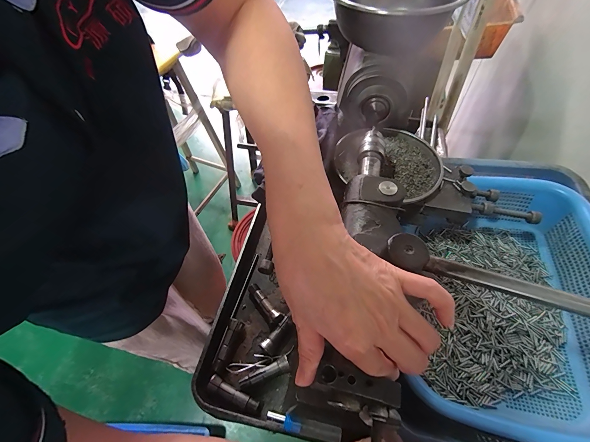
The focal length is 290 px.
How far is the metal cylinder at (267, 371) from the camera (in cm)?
40.4
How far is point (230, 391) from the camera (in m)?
0.39
